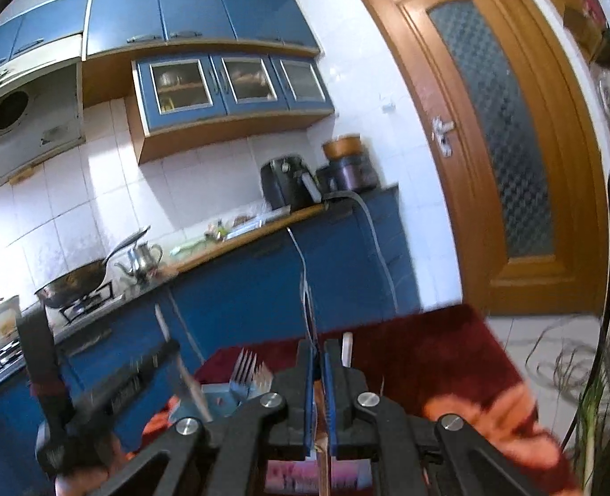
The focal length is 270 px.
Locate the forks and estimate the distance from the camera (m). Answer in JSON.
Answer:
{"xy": [245, 367], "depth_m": 0.255}

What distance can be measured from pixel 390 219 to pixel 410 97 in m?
0.66

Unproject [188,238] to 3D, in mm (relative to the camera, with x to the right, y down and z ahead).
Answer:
(-554, -55, 1224)

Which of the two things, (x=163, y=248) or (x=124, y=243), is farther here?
(x=163, y=248)

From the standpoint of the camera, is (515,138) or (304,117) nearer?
(515,138)

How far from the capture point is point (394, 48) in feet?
3.40

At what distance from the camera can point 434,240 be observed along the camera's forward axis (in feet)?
4.52

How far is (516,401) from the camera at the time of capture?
19.1 cm

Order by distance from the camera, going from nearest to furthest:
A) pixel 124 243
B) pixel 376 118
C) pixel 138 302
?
pixel 138 302 → pixel 124 243 → pixel 376 118

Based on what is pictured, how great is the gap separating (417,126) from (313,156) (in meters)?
0.76

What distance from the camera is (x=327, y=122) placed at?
1.60 meters

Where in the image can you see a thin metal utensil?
(306,298)

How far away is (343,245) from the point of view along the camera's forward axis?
1.15m

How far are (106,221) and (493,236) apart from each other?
176.3cm

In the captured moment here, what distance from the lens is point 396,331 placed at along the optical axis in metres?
0.43

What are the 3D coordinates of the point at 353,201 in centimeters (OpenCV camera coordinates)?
(21.7, -21.5, 121.4)

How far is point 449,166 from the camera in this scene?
109.2 cm

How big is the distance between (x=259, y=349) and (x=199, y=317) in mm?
310

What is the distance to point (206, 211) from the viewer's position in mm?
1293
